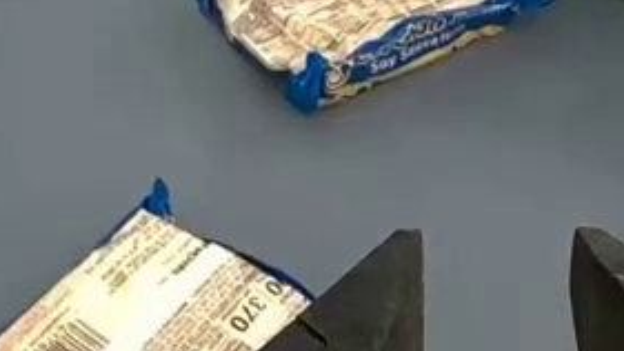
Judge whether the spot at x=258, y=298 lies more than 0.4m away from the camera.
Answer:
no
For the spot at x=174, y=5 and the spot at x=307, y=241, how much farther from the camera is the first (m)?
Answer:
0.095
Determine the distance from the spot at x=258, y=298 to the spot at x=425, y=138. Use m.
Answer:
0.108
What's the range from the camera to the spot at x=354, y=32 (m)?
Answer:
0.297
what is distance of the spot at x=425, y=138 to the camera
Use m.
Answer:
0.293
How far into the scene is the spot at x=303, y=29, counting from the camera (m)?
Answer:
0.300
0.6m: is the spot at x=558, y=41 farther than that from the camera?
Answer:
no
